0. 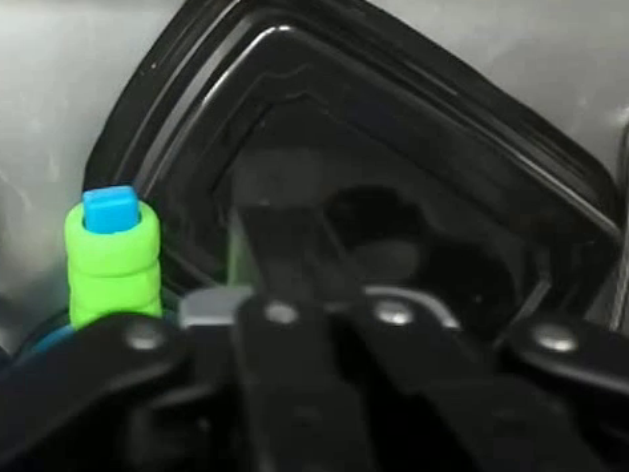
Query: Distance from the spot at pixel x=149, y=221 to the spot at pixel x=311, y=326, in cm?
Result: 22.9 cm
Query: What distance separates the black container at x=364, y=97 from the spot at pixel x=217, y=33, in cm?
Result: 6.5 cm
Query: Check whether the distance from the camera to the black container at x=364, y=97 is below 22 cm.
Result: No
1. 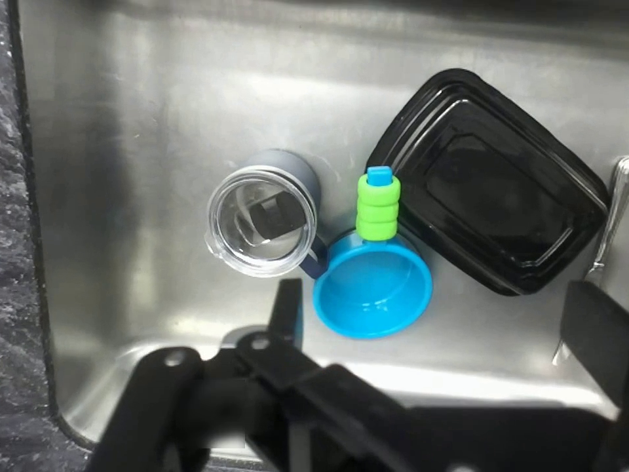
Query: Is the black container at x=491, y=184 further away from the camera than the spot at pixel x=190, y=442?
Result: Yes
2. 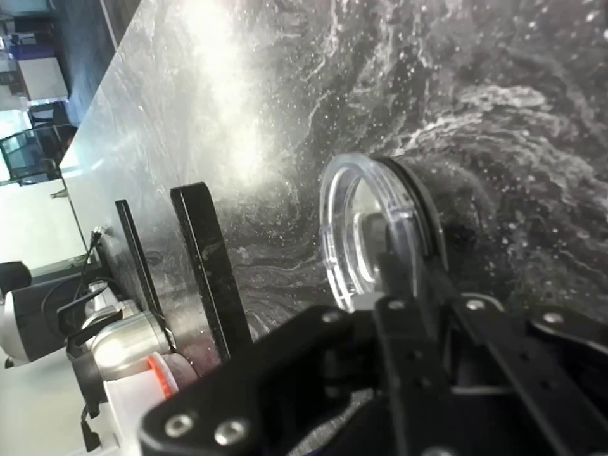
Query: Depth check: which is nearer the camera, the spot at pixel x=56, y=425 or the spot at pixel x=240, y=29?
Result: The spot at pixel x=240, y=29
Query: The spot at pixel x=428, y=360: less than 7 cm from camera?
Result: No
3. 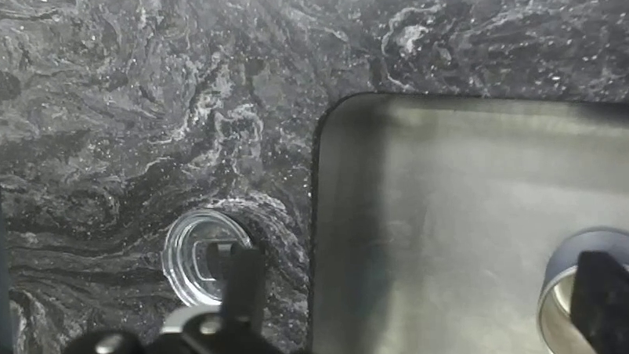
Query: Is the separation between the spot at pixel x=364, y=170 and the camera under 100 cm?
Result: Yes
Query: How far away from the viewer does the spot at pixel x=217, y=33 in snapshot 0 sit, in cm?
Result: 39.7 cm
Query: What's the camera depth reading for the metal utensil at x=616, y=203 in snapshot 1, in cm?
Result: 44.1 cm
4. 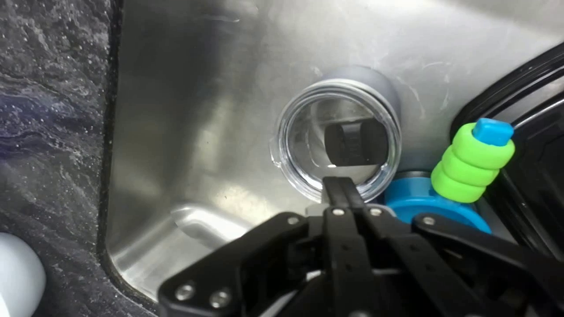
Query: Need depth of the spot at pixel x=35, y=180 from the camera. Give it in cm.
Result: 30.8 cm
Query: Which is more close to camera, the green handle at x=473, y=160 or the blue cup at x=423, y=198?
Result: The green handle
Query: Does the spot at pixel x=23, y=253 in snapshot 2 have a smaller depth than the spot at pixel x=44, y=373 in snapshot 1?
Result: No
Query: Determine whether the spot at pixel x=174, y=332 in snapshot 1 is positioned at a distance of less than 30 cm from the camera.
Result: No
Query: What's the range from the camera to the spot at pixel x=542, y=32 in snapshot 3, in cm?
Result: 32.8 cm
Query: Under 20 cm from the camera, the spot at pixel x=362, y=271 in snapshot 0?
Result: No
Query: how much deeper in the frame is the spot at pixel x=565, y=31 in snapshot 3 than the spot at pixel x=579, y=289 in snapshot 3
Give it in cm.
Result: 16.6 cm
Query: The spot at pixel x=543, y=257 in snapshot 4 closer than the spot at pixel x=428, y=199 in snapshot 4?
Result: Yes
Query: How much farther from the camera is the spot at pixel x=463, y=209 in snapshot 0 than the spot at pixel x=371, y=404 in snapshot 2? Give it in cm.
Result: 31.9 cm
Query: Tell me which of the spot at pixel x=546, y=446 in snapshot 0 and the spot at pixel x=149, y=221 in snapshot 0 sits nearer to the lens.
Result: The spot at pixel x=546, y=446 in snapshot 0
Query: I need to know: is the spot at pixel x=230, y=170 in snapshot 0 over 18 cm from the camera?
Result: Yes
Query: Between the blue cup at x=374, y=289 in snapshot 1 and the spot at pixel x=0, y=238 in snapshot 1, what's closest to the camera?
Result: The spot at pixel x=0, y=238 in snapshot 1
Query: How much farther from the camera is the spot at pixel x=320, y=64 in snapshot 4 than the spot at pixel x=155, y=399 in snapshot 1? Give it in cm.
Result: 22.7 cm
